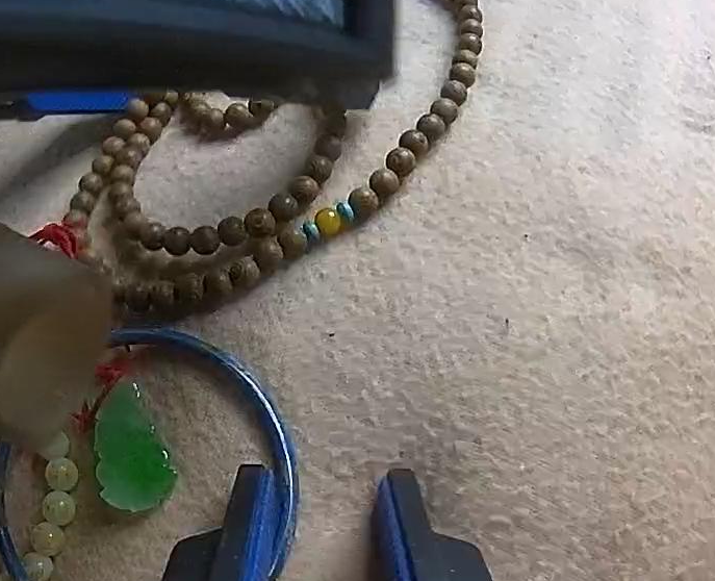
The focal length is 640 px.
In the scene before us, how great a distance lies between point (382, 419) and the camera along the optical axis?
0.13m

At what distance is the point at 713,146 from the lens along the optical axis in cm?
14.7

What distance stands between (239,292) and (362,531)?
2.35 inches

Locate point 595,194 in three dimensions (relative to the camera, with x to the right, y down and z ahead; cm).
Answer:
(5.7, -2.3, 14.4)

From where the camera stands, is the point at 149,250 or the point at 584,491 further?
the point at 149,250

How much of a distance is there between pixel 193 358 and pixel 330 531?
49 mm

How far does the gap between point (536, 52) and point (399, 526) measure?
0.430ft

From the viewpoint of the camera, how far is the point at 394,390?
0.13 meters

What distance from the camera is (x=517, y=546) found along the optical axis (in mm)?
114

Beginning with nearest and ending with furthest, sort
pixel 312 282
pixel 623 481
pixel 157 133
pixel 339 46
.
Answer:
1. pixel 339 46
2. pixel 623 481
3. pixel 312 282
4. pixel 157 133

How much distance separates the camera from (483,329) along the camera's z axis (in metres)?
0.13

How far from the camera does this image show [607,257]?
0.14m

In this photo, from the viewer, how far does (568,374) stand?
0.13 metres

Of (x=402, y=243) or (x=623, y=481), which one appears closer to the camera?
(x=623, y=481)

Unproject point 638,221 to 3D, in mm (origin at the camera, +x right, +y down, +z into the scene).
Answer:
(66, -17, 140)

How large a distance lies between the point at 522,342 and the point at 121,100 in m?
0.12

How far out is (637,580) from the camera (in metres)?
0.11

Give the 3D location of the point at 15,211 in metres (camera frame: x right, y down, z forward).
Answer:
(-0.097, -0.023, 0.163)

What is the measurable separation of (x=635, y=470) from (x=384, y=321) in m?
0.06

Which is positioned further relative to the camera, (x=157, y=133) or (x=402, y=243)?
(x=157, y=133)

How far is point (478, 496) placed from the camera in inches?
4.69

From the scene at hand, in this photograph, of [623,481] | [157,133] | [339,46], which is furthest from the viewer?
[157,133]

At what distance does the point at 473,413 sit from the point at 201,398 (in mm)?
58
